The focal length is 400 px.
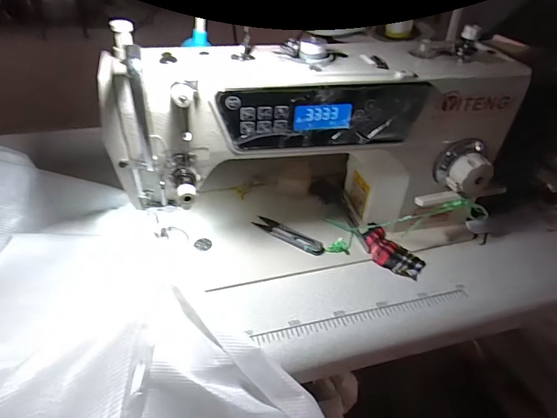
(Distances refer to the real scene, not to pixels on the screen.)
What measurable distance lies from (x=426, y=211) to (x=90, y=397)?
1.242 ft

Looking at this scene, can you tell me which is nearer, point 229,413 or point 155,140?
point 229,413

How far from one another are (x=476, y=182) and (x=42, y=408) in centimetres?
44.8

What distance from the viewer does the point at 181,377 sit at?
334mm

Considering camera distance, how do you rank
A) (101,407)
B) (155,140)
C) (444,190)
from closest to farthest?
(101,407)
(155,140)
(444,190)

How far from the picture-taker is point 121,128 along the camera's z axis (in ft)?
1.129

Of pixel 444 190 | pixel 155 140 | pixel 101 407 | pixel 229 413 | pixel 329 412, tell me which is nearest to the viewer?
pixel 101 407

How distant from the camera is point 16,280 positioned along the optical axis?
12.80 inches

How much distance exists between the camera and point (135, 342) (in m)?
0.335

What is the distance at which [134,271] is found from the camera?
0.397 m

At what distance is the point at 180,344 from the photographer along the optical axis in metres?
0.363

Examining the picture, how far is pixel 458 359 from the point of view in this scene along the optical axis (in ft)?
2.770

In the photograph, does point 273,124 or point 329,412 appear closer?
point 273,124

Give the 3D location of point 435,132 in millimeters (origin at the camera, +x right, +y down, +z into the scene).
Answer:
(168, -82, 428)

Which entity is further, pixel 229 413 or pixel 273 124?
pixel 273 124

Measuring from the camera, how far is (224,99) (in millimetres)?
345

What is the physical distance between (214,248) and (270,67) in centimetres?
22.3

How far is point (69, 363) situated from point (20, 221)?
8.03 inches

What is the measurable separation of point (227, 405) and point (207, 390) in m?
0.020

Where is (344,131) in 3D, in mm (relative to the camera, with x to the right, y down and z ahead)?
(65, -77, 393)

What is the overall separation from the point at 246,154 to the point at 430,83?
0.191 m

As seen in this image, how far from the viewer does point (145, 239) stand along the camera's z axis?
18.01 inches

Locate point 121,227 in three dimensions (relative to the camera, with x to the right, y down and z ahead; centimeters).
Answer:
(-17.9, 2.1, 45.7)
